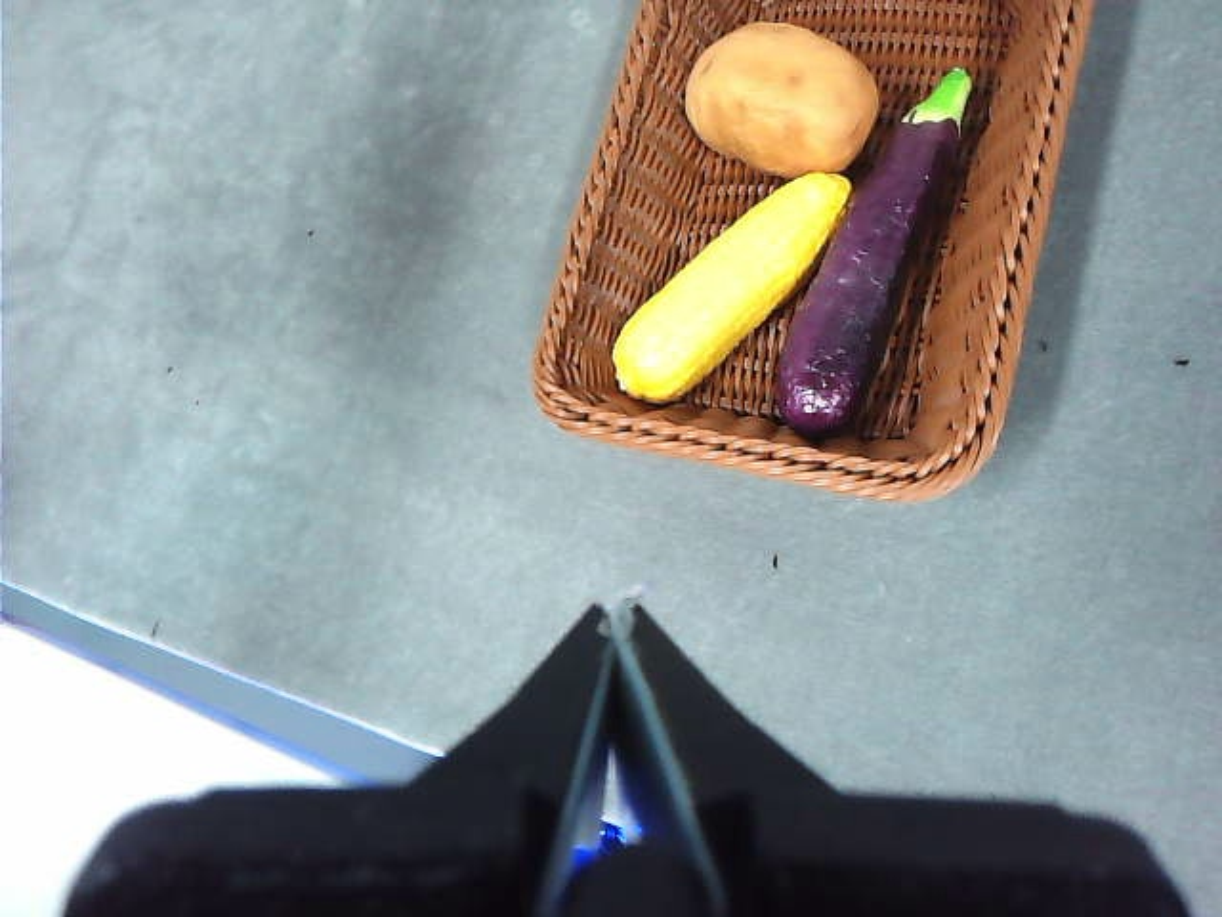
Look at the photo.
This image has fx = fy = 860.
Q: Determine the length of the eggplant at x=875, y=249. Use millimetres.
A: 163
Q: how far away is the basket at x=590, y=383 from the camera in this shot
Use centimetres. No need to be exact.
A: 39
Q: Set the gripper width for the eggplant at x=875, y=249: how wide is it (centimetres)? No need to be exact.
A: 3
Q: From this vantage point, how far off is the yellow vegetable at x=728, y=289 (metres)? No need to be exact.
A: 0.37
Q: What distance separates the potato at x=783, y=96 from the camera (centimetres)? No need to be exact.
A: 37
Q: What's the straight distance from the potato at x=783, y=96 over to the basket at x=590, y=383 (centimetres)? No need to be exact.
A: 15
